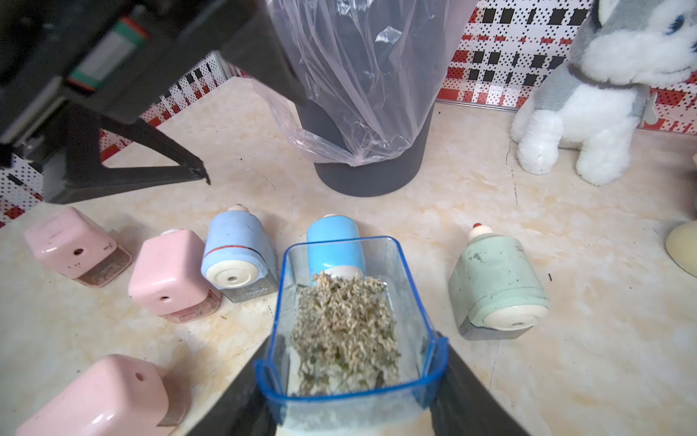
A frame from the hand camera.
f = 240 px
Operator: What's the depth of the spot at x=76, y=135 in this frame?
Robot: About 12.5 cm
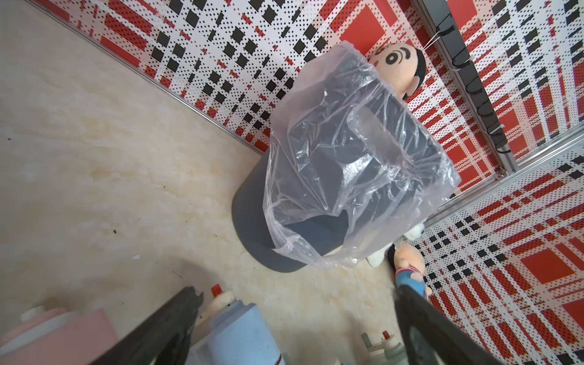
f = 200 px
Operator: What's the depth of the spot at x=100, y=77 in this frame?
Robot: About 34.0 cm
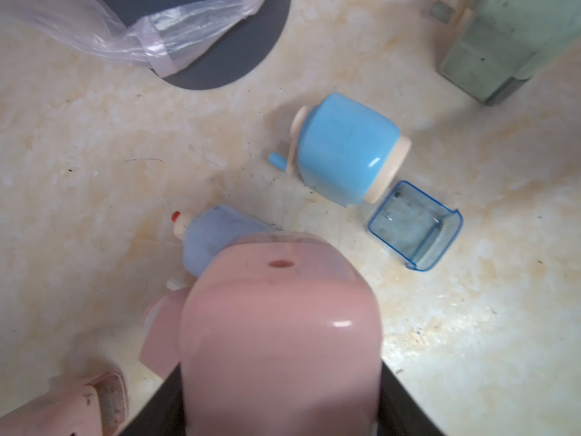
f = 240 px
Operator: What's the depth of the spot at x=394, y=27 in this frame?
Robot: About 25.2 cm
